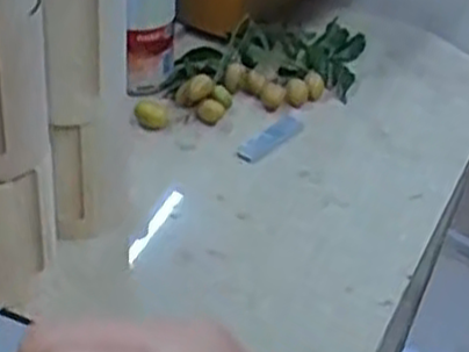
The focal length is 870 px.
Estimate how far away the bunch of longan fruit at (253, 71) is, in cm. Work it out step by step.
Edge pixels: (141, 99), (355, 60)
Physical size ≈ 20.8 cm
Size in the image = √((355 − 141)² + (99 − 60)²) = 218 px
Distance = focal length × physical size / size in the image = 870 × 20.8 / 218 = 83.0 cm
